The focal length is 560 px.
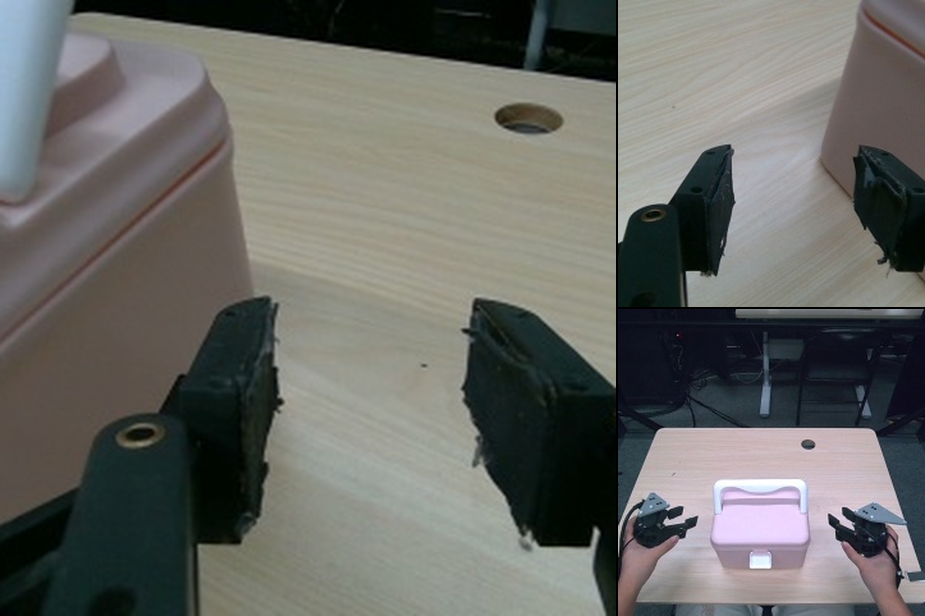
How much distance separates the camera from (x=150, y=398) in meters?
0.164

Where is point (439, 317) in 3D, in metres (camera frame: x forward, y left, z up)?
(0.279, -0.067, -0.004)

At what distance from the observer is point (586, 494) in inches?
2.90

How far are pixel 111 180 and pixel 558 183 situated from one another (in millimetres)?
307

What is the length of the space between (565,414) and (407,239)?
0.853 ft

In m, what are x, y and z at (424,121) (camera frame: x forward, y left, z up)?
(0.421, -0.089, 0.141)

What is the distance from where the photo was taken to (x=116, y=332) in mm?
141

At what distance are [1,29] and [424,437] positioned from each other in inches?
7.79

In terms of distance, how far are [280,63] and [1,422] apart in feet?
1.559

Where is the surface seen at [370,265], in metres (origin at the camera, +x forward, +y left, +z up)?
(0.311, -0.035, 0.024)

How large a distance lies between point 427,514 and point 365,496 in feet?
0.079

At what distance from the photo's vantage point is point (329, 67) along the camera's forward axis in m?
0.501

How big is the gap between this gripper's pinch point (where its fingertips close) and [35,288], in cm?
6.9

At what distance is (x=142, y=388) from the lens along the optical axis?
0.521 feet

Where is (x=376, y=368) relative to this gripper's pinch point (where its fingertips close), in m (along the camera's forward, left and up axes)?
(0.148, -0.020, -0.022)

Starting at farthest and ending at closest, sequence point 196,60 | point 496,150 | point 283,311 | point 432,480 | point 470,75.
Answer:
point 470,75, point 496,150, point 283,311, point 432,480, point 196,60

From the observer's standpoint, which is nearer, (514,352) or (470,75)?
(514,352)

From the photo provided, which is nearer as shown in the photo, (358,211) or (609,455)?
(609,455)

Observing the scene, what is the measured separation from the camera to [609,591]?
7.0 centimetres

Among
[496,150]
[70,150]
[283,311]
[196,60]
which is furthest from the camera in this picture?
[496,150]

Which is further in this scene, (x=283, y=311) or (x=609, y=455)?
(x=283, y=311)

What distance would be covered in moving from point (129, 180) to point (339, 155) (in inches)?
11.05

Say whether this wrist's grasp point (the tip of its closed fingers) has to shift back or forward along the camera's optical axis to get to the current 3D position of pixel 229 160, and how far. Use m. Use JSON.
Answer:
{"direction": "forward", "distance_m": 0.052}

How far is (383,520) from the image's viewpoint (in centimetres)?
21.0

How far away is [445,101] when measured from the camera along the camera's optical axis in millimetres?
440

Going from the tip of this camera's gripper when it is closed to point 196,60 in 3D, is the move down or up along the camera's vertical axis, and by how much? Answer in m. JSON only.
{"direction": "up", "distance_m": 0.077}

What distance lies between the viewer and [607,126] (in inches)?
15.53
